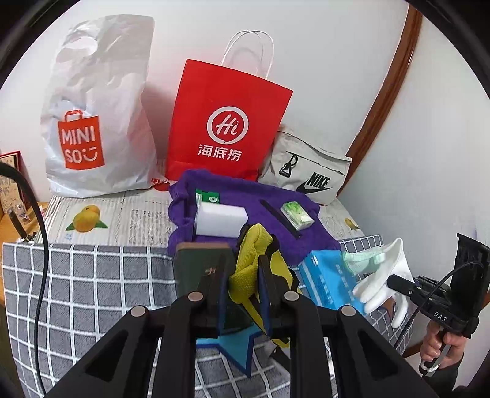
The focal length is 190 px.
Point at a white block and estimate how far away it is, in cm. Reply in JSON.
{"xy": [220, 220], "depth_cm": 31.5}
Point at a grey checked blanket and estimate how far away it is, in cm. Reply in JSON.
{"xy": [92, 275], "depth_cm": 19.3}
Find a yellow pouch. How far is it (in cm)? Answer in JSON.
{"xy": [256, 260], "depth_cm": 11.2}
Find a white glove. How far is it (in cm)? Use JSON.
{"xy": [383, 279], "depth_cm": 17.4}
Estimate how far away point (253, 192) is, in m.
0.47
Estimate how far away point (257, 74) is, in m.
0.41
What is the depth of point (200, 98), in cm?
30.3
